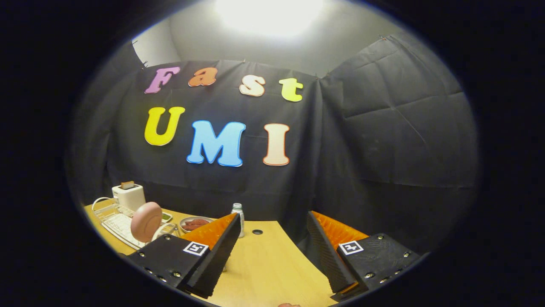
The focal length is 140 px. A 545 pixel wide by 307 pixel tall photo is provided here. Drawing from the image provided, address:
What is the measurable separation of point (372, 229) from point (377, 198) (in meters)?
0.168

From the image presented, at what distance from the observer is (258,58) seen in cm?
93.4

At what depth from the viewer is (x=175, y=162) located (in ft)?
2.304

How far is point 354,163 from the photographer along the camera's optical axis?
645 mm

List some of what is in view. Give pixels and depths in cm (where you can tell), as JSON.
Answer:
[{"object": "pale wooden worktop", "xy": [264, 264]}, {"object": "white toaster", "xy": [128, 196]}, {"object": "pink plate", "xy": [145, 221]}, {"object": "bowl", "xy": [195, 223], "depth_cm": 53.4}, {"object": "white dish rack", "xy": [117, 224]}, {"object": "small bottle", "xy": [242, 226]}]

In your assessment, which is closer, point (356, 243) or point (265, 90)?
point (356, 243)

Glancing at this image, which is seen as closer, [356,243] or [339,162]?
[356,243]

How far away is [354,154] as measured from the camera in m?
0.654

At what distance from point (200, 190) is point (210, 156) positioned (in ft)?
0.813

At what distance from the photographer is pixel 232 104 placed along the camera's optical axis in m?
0.835

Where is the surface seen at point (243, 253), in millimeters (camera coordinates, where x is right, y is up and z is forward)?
(-125, -402, 392)

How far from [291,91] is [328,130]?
0.450m

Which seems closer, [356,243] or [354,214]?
[356,243]

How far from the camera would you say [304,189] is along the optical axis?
922 millimetres

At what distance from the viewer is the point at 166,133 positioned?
0.689 m

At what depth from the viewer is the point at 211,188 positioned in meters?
0.760

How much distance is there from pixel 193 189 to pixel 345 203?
0.887m

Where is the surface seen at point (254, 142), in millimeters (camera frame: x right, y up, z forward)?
(-139, 118, 855)
